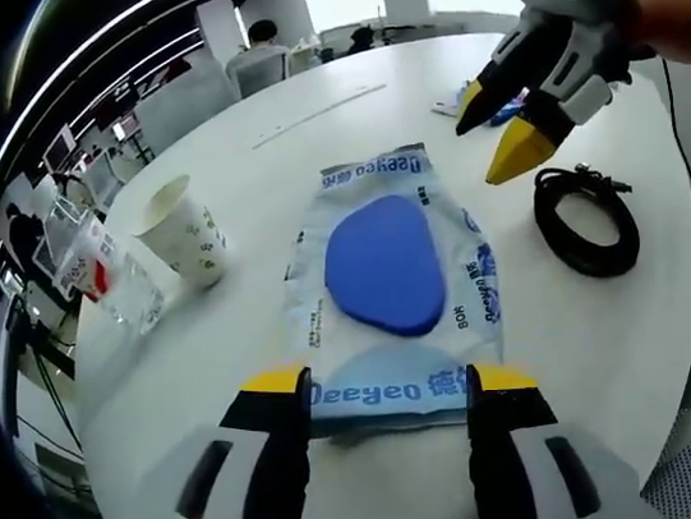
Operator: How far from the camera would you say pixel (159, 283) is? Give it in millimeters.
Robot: 252mm.
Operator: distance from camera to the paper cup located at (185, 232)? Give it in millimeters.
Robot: 178mm.
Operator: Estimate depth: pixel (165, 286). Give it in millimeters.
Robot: 244mm.
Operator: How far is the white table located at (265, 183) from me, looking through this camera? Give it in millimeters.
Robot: 307mm.
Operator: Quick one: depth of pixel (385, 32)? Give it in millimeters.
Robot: 2022mm.
